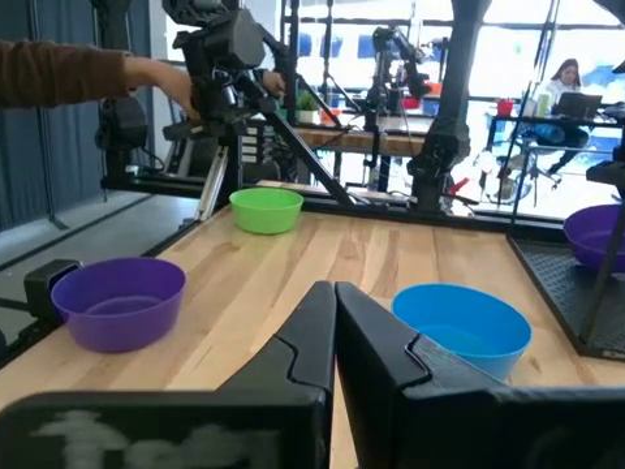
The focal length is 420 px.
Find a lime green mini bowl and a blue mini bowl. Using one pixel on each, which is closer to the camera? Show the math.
Lime green mini bowl: pixel (262, 215), depth ≈ 65.0 cm
Blue mini bowl: pixel (474, 325), depth ≈ 41.6 cm
Compare the depths: 41.6 < 65.0
Closer: blue mini bowl
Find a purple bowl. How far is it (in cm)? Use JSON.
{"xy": [117, 297], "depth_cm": 44.9}
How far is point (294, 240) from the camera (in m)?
0.648
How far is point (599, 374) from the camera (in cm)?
37.6
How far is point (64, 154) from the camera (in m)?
3.076
